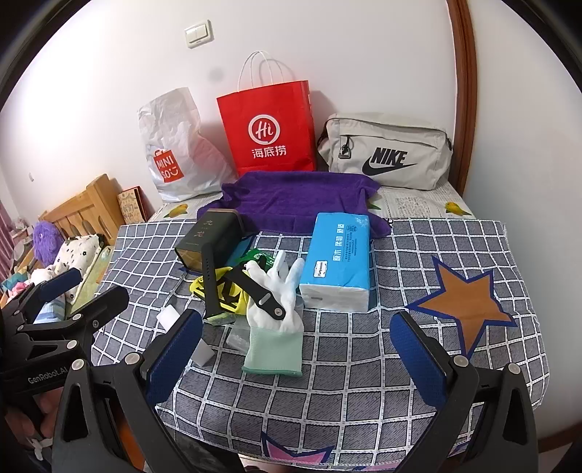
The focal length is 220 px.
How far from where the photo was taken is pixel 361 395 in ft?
0.652

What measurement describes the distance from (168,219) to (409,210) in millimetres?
622

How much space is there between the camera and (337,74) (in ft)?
1.642

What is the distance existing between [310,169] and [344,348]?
47.8cm

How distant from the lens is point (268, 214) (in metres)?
0.429

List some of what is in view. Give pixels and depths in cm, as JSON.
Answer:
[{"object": "blue tissue pack", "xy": [338, 262], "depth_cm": 28.8}, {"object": "red paper bag", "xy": [267, 131], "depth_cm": 52.6}, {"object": "white glove", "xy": [275, 291], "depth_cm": 28.7}]

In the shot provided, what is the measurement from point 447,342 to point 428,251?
0.583 feet

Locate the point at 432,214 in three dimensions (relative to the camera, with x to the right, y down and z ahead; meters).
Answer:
(0.307, -0.074, 0.431)

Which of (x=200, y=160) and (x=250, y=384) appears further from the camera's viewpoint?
(x=200, y=160)

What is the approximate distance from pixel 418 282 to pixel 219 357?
31.5 centimetres

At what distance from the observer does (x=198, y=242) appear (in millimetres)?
357

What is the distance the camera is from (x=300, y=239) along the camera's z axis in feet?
1.392

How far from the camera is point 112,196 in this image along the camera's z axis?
0.786 metres

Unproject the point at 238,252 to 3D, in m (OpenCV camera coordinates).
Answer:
(-0.110, 0.010, 0.421)

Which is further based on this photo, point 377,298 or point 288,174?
point 288,174

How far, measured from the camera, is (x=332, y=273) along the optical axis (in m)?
0.279

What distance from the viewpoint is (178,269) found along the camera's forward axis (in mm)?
401

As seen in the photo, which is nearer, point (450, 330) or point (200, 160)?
point (450, 330)
